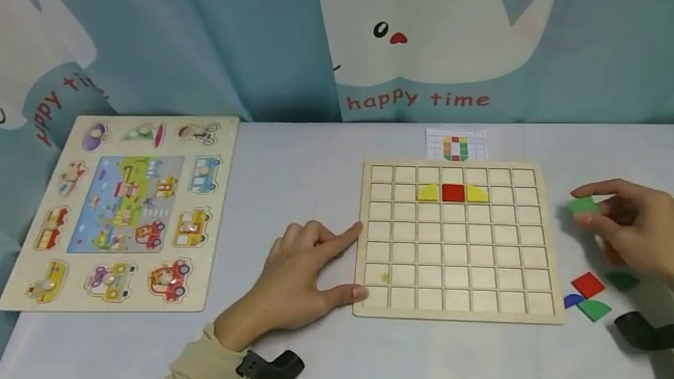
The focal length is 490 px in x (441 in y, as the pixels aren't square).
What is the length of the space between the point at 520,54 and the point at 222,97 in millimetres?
366

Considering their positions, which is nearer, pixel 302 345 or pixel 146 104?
pixel 302 345

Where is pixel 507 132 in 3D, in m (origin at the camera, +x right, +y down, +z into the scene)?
(0.228, -0.085, 0.649)

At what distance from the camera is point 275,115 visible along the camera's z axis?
715 mm

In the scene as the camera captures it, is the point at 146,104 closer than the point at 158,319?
No

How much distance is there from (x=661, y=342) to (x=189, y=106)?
61.8 centimetres

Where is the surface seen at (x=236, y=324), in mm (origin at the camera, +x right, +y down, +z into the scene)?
(-94, 141, 465)

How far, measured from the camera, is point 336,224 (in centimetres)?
57.6

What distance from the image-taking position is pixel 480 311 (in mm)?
514

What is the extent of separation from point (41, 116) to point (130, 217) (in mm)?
212

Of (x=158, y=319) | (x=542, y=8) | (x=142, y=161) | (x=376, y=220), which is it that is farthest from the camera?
(x=142, y=161)

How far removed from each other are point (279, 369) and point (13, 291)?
32.3cm

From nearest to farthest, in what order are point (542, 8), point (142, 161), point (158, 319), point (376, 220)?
point (542, 8), point (158, 319), point (376, 220), point (142, 161)

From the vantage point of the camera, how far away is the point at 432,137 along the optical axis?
655 mm

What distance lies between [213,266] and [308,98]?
11.18 inches

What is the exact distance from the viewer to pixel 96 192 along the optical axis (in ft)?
2.082

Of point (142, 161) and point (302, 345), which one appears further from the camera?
point (142, 161)

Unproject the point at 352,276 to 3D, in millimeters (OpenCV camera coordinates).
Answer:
(18, 107, 544)

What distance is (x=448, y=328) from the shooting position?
1.670ft

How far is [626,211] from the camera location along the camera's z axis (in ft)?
1.629

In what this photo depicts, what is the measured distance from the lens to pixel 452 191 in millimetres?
597

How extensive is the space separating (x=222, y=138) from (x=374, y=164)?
0.686ft

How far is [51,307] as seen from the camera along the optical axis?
1.815 ft
